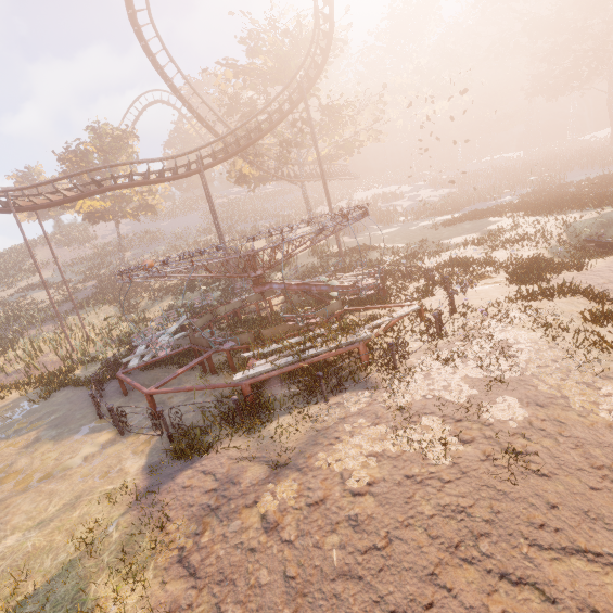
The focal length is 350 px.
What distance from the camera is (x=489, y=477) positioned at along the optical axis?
509cm

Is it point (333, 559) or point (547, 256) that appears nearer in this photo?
point (333, 559)

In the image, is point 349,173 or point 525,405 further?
point 349,173

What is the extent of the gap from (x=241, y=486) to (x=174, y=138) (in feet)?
281

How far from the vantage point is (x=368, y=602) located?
4167 millimetres

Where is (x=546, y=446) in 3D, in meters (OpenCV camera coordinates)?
(3.66, 2.13, 5.51)

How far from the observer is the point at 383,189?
5814 cm

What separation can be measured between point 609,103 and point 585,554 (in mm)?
64455

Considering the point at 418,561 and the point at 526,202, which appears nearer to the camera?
the point at 418,561

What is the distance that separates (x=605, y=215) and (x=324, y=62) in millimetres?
17524

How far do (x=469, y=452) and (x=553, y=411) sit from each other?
1.87 m

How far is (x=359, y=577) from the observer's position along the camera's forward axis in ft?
14.4

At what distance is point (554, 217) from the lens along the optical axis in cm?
1918

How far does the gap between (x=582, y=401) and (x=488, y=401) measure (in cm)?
153

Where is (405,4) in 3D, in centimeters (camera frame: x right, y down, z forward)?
(1395, -4292, 4869)

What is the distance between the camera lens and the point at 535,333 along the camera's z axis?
8.81 meters

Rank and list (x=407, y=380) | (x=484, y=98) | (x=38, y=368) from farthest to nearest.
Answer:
1. (x=484, y=98)
2. (x=38, y=368)
3. (x=407, y=380)

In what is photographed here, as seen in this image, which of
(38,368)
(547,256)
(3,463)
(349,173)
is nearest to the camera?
(3,463)

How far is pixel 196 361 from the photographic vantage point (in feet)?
36.2

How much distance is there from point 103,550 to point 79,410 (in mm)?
7894

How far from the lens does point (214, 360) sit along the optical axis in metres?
14.4

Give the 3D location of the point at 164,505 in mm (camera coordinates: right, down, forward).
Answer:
(-2537, 3520, 6184)

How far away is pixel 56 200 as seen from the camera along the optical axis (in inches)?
752
